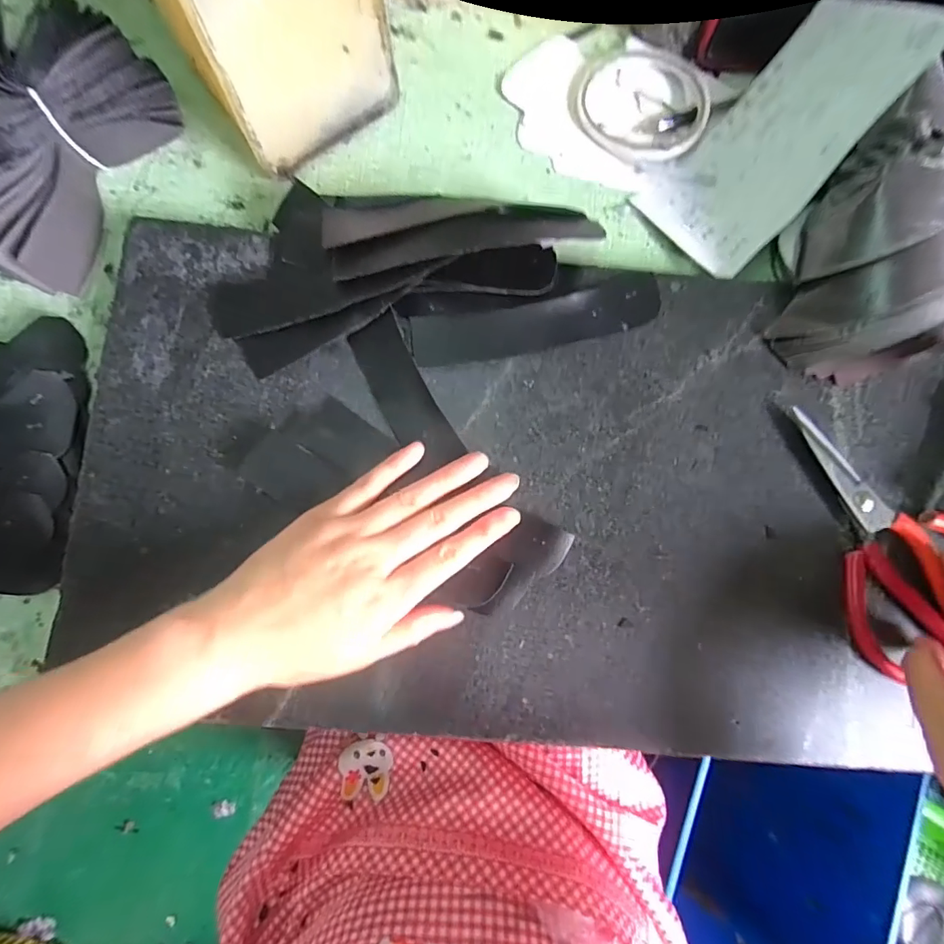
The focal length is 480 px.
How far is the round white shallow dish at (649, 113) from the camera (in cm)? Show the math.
Edges: (570, 106), (711, 106)
True span ≈ 10.2 cm
Apparent span = 711 - 570 = 141 px
Distance from the camera = focal length * true span / apparent span = 480 * 10.2 / 141 = 34.7 cm
